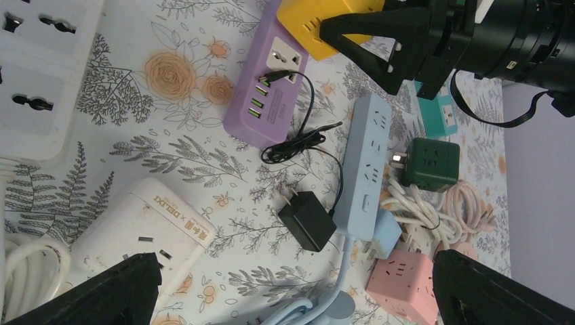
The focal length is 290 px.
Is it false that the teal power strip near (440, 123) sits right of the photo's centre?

No

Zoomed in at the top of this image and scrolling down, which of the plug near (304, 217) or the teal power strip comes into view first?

The teal power strip

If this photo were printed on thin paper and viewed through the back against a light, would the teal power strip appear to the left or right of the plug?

Left

